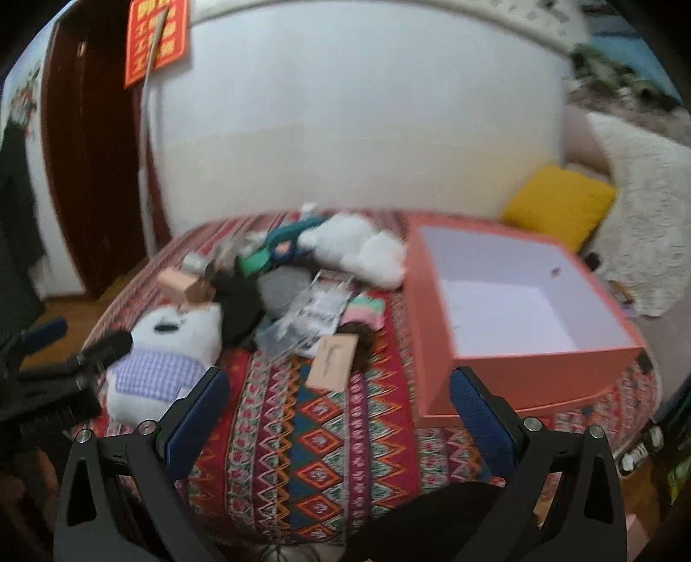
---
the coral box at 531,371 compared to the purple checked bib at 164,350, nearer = the coral box
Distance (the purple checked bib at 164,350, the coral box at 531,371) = 39.9 centimeters
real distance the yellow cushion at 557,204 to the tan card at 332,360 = 90.3 centimeters
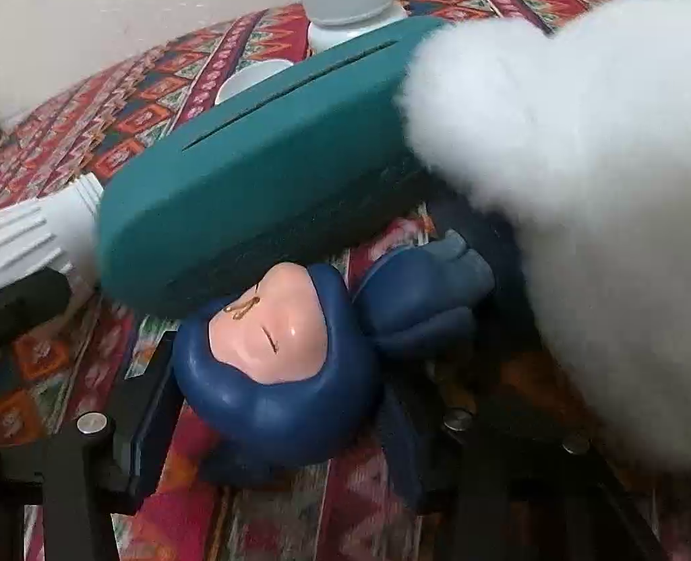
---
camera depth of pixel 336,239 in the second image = 14.7 centimeters
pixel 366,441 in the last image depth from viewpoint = 12.4 centimeters
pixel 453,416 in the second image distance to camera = 8.5 centimeters
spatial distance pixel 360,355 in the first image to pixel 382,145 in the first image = 73.2 centimeters
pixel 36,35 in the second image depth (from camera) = 38.8 centimeters
